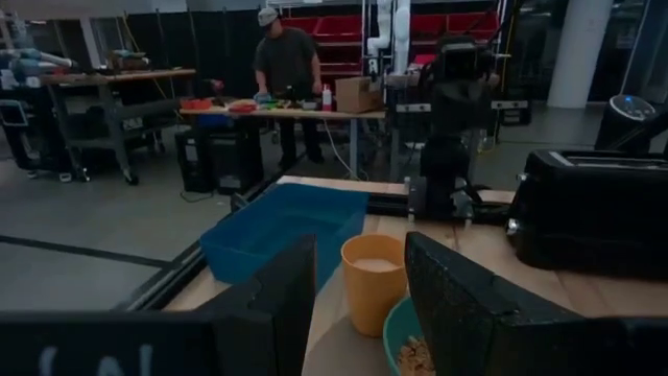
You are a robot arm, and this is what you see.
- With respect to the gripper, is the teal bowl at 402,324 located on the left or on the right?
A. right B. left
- A
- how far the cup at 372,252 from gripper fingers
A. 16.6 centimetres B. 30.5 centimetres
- B
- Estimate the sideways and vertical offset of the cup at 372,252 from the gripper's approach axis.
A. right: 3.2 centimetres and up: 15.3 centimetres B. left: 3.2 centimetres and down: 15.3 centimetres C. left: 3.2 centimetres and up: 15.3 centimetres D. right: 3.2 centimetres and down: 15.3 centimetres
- D
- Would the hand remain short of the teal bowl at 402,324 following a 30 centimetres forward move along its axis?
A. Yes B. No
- B
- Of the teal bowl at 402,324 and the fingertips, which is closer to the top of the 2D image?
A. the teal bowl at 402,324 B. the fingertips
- B
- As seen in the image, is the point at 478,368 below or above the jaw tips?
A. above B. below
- B
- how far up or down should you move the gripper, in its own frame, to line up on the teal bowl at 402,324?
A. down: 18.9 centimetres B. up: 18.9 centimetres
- A
